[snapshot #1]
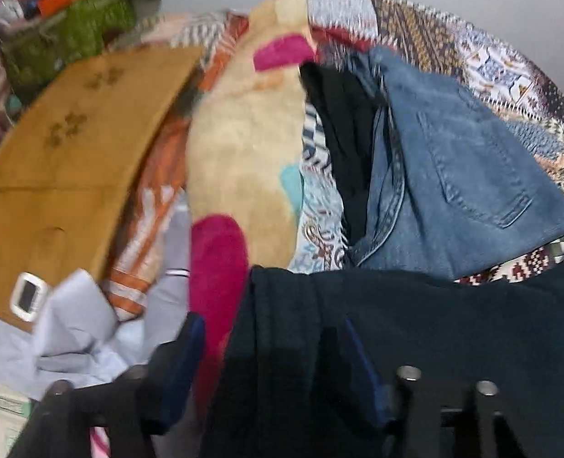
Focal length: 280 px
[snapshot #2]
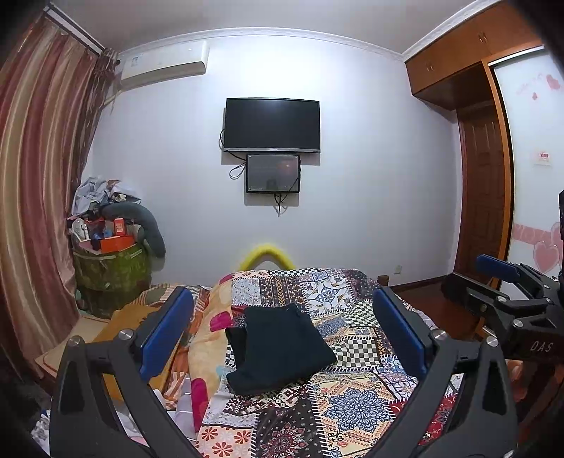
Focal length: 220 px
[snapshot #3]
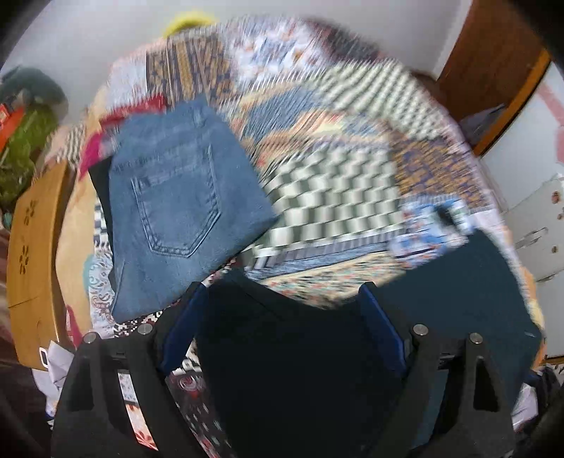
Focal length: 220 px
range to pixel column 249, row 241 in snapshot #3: 18 cm.
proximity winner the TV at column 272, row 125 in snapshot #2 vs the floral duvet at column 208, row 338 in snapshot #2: The floral duvet.
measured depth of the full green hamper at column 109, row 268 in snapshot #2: 113 cm.
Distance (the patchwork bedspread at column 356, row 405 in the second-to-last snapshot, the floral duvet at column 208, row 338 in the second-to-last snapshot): 52 cm.
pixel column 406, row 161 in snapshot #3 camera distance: 25 cm.
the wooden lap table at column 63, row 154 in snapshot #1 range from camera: 27 cm.
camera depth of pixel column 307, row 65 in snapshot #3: 35 cm.
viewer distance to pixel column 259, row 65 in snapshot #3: 36 cm.
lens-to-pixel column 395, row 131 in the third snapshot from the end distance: 24 cm.
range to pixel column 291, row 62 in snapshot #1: 33 cm.
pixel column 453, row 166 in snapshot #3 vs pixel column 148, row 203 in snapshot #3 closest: Pixel column 148, row 203 in snapshot #3.
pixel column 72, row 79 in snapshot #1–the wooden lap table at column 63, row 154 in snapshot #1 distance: 26 cm.
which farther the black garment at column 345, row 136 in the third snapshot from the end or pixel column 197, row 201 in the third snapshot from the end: The black garment at column 345, row 136 in the third snapshot from the end.
